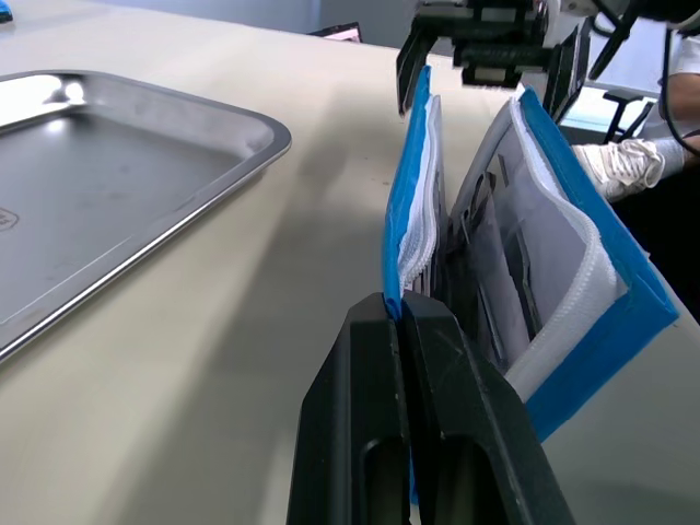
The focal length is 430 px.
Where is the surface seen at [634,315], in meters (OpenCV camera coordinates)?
(0.057, 0.011, 0.085)

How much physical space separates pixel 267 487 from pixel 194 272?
0.104 metres

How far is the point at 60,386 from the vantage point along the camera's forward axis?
0.143m

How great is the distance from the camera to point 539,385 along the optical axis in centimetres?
9.9

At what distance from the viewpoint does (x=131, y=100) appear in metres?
0.323

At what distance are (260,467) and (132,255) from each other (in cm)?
10.0

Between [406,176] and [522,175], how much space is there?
0.167 feet

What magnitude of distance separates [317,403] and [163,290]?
14.2cm

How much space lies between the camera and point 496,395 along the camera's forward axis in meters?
0.064

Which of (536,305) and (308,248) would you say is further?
(308,248)

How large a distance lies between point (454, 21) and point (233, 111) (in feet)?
0.513

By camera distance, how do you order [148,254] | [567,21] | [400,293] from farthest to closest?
[567,21] > [148,254] > [400,293]

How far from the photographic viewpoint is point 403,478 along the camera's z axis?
2.32 inches

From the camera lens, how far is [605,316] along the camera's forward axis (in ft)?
0.291

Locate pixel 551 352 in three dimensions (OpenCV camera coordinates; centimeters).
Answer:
(4.5, 2.0, 9.4)

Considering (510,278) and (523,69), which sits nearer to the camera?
(510,278)

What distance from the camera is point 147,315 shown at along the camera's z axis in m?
0.172

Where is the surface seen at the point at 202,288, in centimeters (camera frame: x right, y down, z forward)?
(-6.4, 1.2, 18.8)

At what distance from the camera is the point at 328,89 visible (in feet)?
1.424

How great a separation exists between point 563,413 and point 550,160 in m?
0.081

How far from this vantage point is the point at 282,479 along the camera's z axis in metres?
0.127

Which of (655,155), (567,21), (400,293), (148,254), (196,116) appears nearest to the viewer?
(400,293)

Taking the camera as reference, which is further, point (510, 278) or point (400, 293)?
point (510, 278)
